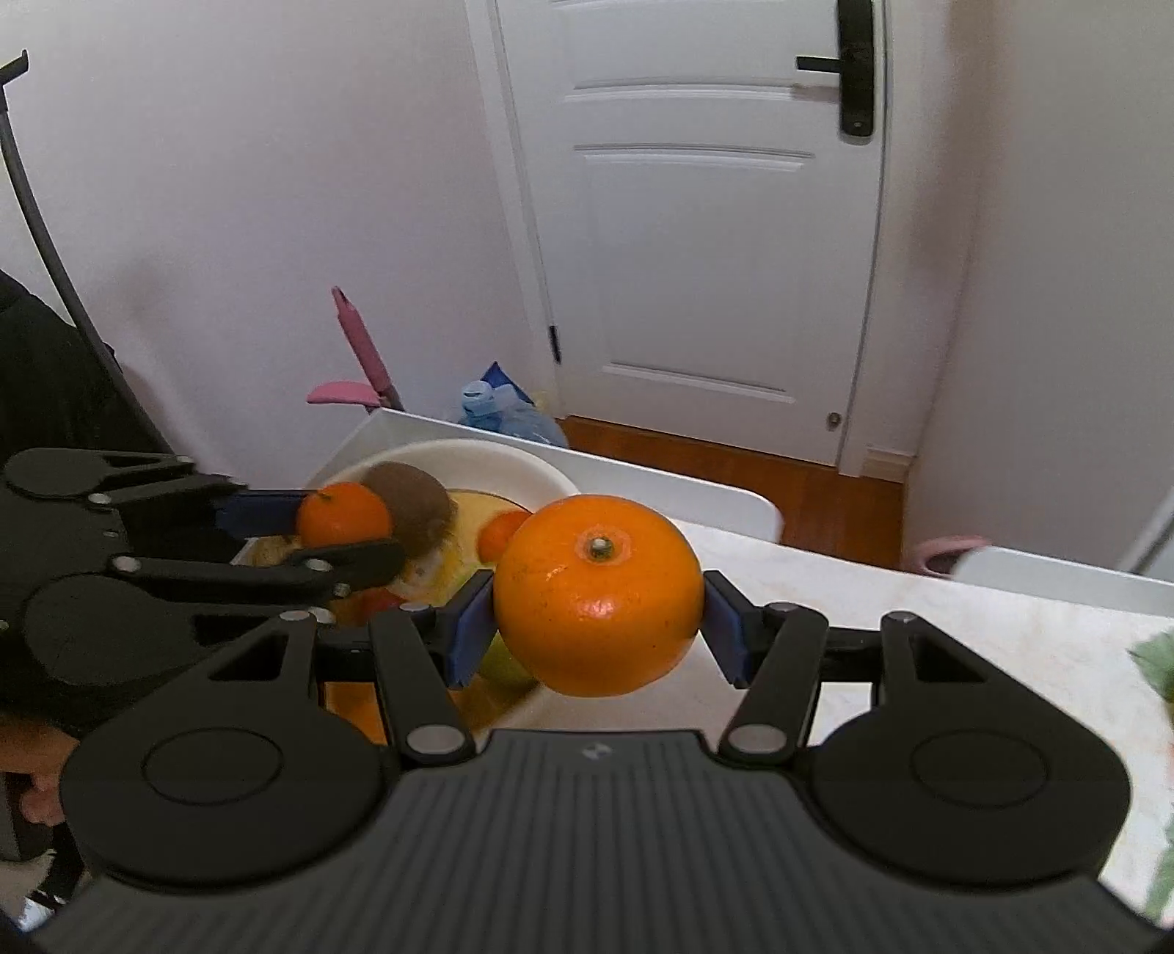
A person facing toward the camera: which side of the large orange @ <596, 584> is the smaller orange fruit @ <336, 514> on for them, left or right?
right
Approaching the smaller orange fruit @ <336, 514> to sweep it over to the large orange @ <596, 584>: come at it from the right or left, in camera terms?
left
